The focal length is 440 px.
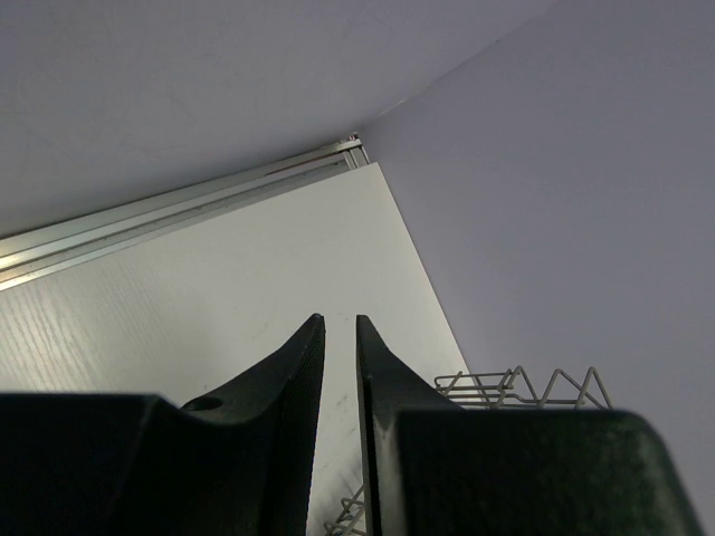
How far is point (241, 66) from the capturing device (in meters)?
0.268

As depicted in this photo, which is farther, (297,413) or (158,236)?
(158,236)

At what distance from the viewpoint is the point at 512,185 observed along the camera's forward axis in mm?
566

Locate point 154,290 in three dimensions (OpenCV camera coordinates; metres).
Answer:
(-0.191, 0.019, 0.413)

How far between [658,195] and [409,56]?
0.310 metres

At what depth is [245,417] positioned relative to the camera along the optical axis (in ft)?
0.209

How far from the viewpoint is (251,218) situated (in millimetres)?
505

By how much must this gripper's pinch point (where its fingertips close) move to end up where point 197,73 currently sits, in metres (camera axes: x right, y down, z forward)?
(-0.086, -0.132, 0.101)

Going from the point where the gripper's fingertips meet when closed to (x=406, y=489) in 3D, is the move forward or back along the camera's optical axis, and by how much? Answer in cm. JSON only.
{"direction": "back", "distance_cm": 11.8}

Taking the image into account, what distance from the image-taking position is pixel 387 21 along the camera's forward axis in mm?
307

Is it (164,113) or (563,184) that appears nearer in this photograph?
(164,113)

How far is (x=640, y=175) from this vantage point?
475 mm

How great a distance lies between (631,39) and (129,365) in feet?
1.902

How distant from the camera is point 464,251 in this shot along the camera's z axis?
0.646m

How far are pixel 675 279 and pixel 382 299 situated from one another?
0.351m

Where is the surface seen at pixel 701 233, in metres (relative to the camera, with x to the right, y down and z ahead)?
(0.368, -0.039, 0.460)

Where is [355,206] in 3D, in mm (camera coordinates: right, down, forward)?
(0, -93, 627)

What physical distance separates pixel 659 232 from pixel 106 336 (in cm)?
57.4

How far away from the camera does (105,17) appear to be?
17.3 cm

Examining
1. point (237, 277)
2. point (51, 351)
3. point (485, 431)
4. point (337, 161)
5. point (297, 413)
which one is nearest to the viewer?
point (485, 431)

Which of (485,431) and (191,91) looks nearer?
(485,431)

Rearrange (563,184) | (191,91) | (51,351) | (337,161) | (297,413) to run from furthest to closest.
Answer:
(337,161), (563,184), (51,351), (191,91), (297,413)

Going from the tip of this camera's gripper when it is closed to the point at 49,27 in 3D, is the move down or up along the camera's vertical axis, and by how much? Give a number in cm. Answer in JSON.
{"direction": "up", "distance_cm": 11.0}

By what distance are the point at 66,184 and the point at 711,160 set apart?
1.913ft

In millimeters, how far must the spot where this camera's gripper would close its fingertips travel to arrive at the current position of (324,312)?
397

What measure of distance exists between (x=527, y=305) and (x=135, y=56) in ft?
1.816

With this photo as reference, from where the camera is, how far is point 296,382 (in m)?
0.087
